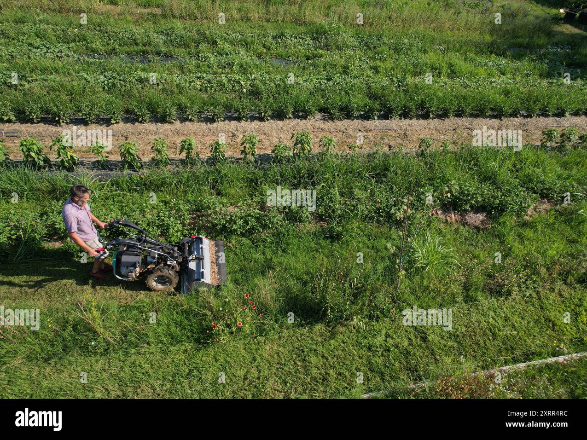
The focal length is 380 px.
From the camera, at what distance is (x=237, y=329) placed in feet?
17.5

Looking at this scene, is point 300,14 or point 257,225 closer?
point 257,225

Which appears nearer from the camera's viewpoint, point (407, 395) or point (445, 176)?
point (407, 395)

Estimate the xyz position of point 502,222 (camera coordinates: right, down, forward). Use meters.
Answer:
(3.98, 0.04, 7.22)

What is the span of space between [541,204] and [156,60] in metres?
11.1

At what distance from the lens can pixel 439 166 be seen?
8096 mm

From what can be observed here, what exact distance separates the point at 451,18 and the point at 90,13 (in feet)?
45.8

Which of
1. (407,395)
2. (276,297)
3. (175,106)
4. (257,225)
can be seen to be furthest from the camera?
(175,106)

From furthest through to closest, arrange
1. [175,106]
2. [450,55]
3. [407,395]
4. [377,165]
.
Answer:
[450,55]
[175,106]
[377,165]
[407,395]

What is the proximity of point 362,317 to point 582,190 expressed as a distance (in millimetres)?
5824

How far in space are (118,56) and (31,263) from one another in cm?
810

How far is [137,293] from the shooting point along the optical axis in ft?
19.3

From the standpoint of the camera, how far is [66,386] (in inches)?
183

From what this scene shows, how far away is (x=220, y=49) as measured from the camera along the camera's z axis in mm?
12338

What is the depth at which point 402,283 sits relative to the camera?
19.7 ft

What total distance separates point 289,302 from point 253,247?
132cm

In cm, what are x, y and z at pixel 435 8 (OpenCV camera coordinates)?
(594, -885, 1583)

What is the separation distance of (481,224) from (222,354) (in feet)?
17.7

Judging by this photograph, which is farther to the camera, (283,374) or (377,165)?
(377,165)

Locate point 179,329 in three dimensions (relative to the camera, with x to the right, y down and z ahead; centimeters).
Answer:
(-160, 155, 530)

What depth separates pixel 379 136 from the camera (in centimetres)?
986

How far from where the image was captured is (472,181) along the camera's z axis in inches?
311

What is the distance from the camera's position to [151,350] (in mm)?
5099
